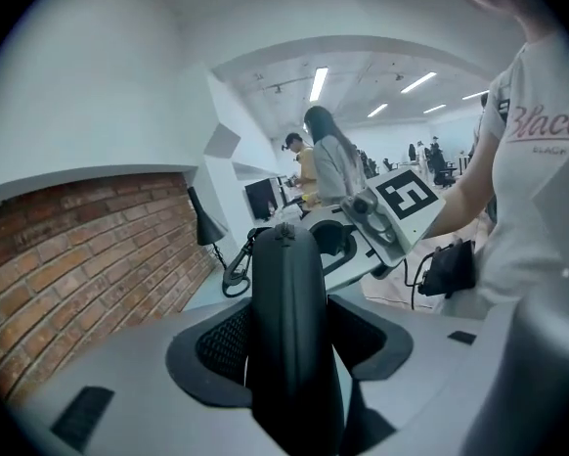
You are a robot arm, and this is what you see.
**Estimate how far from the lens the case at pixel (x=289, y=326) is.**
2.9 inches.

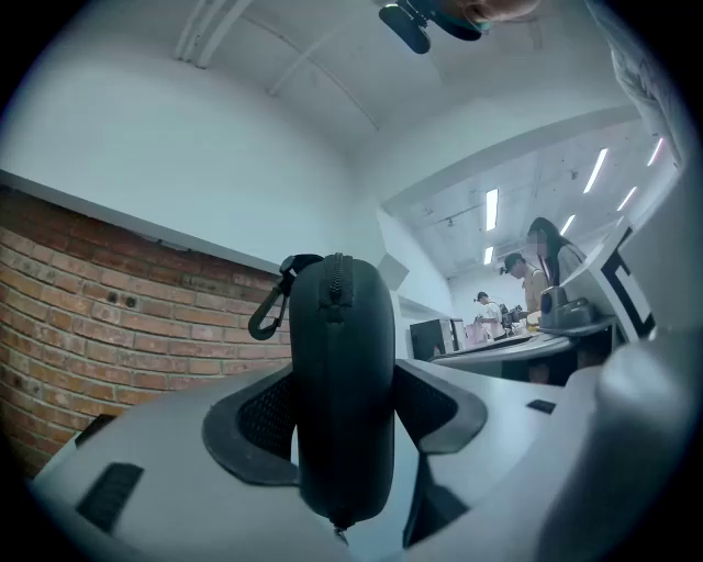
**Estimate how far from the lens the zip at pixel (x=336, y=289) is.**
3.5 inches.

